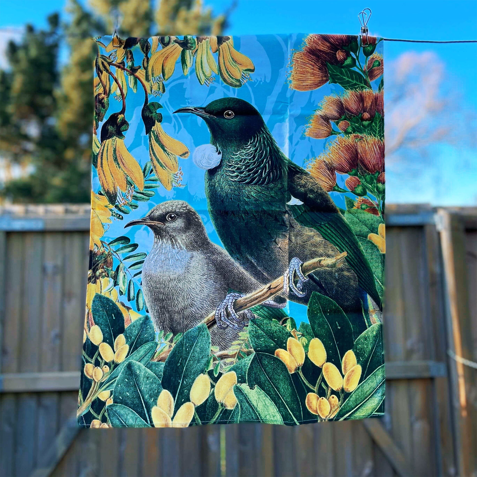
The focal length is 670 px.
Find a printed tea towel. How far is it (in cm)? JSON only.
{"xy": [235, 232], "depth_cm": 115.7}
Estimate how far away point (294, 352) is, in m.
1.138
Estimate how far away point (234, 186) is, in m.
1.163
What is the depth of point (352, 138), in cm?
117.7
